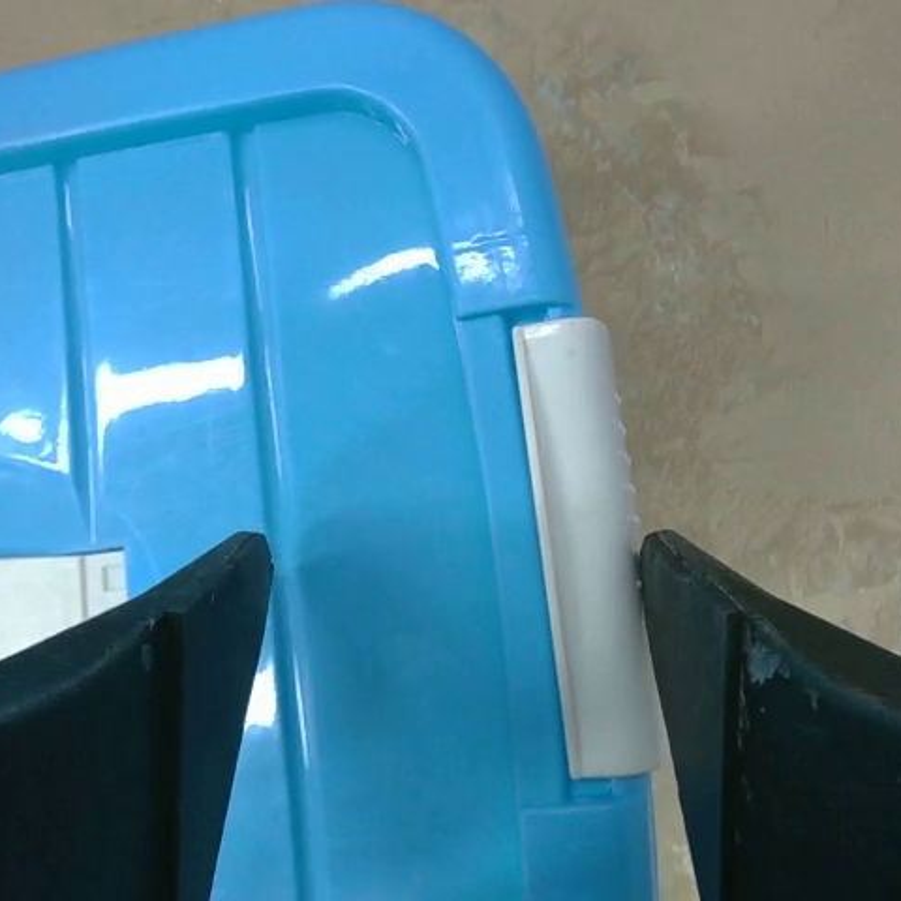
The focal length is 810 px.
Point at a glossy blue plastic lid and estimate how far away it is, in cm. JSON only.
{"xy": [91, 301], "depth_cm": 16.9}
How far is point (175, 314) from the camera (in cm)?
16.6
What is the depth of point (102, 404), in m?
0.17
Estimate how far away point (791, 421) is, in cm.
31.4
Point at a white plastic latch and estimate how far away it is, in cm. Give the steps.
Location: (588, 524)
Edge pixels: (560, 322), (620, 774)
Span in the image = sqrt((620 - 560)^2 + (774 - 322)^2) = 456 px
Actual span: about 8.0 cm
Depth = focal length * actual span / span in the image = 810 * 8.0 / 456 = 14.2 cm
